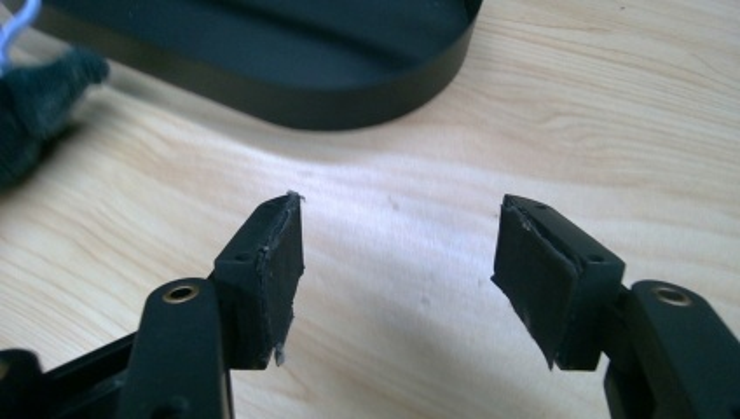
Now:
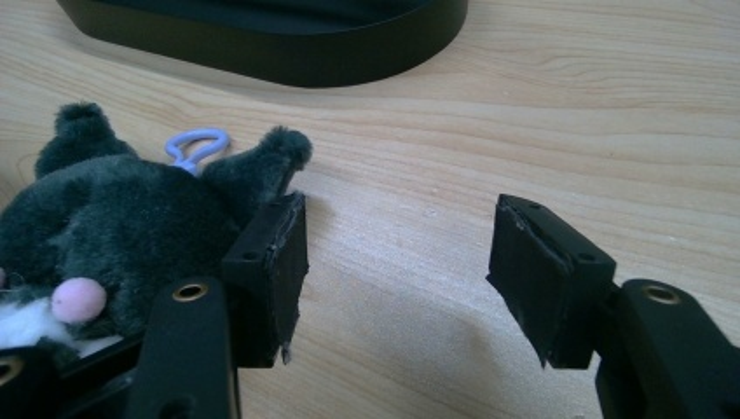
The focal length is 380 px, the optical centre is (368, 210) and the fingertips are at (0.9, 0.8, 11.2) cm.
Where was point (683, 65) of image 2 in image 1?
[679, 137]
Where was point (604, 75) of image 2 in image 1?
[604, 144]
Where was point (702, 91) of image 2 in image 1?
[693, 172]
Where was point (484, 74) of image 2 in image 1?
[484, 129]
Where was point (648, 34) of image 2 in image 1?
[649, 93]
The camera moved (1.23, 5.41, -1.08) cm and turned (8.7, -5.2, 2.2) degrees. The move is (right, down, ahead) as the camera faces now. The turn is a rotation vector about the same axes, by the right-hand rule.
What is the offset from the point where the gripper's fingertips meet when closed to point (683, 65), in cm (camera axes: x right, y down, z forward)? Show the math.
Match in image 1: (679, 137)
Lens distortion: small
With the camera's turn undone = (679, 137) rotated by (-8.7, 5.2, -2.2) degrees = (732, 179)
Disparity in y = 179 - 65 = 114 px
Pixels from centre = 179 - 210 = -31 px
Depth = (focal length · move down - pixels from centre · move ahead) / disparity = (380 · 5.41 - (-31) · (-1.08)) / 114 = (2055.8 - 33.48) / 114 = 2022.32 / 114 = 17.7 cm
Right of the camera ≈ 14.8 cm
Down from the camera ≈ -6.9 cm
Offset = (right, down, depth) - fingertips = (14.8, -6.9, 17.7) - (0.9, 0.8, 11.2) = (13.9, -7.7, 6.5) cm
If I closed now, would that point be between the fingertips? no
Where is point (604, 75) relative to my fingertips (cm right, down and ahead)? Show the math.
Match in image 1: (604, 144)
Lens distortion: small
With the camera's turn undone = (604, 144) rotated by (-8.7, 5.2, -2.2) degrees = (648, 190)
Disparity in y = 190 - 75 = 115 px
Pixels from centre = 190 - 210 = -20 px
Depth = (focal length · move down - pixels from centre · move ahead) / disparity = (380 · 5.41 - (-20) · (-1.08)) / 115 = (2055.8 - 21.6) / 115 = 2034.2 / 115 = 17.7 cm
Right of the camera = (x - centre x) · depth / focal length = (604 - 368) · 17.7 / 380 = 11.0 cm
Down from the camera = (y - centre y) · depth / focal length = (75 - 210) · 17.7 / 380 = -6.3 cm
Offset = (right, down, depth) - fingertips = (11.0, -6.3, 17.7) - (0.9, 0.8, 11.2) = (10.1, -7.1, 6.5) cm
If I closed now, would that point be between the fingertips? no
